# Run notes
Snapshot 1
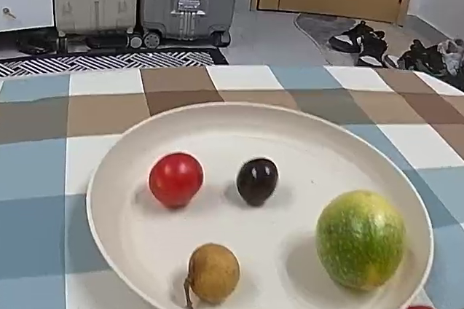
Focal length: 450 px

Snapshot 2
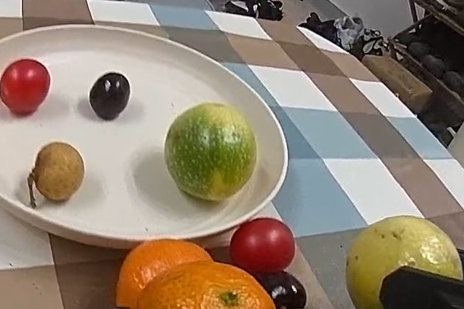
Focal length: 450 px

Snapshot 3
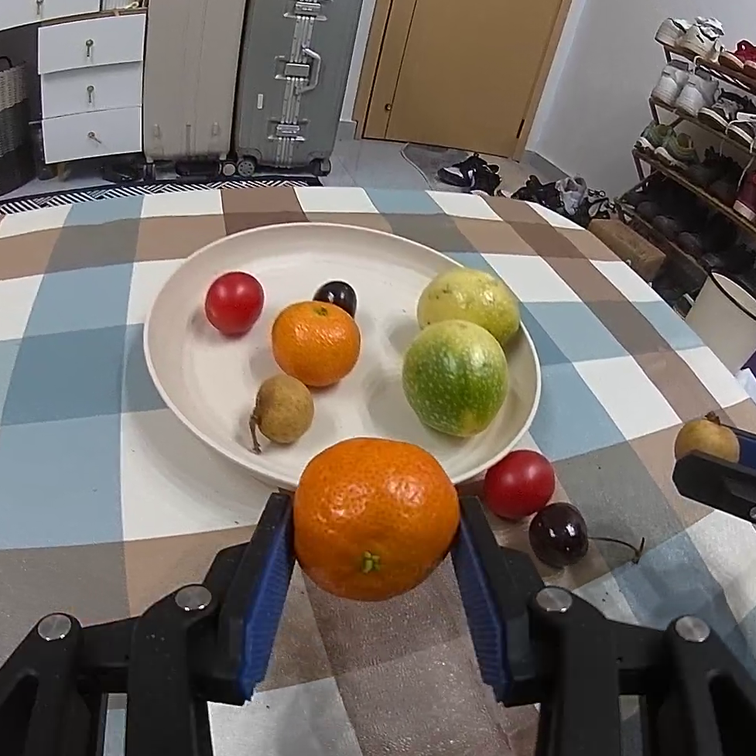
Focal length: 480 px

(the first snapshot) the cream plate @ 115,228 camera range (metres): 0.244
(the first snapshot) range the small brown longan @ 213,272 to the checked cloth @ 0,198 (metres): 0.154
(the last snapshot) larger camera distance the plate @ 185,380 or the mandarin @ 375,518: plate
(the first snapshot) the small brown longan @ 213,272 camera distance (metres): 0.207
